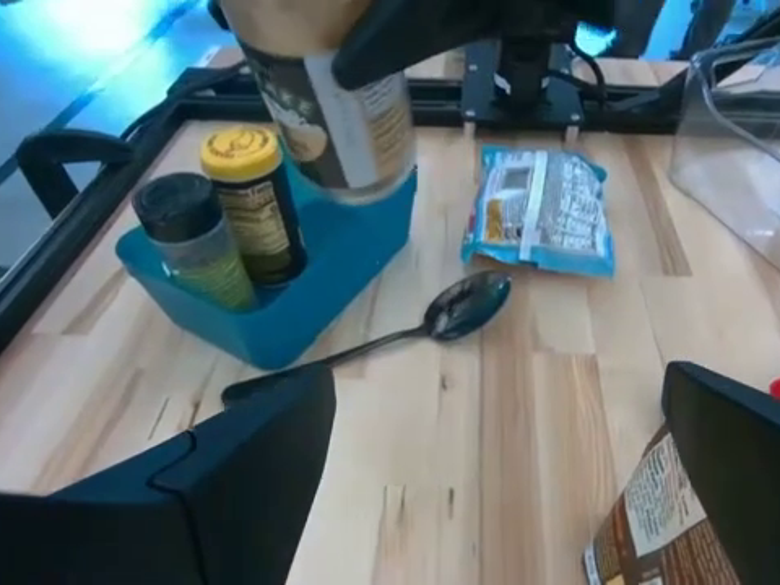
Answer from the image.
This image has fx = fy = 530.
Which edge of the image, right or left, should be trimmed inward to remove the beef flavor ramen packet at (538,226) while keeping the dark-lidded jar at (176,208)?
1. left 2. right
2

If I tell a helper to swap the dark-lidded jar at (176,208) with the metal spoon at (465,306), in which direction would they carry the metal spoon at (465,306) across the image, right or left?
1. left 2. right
1

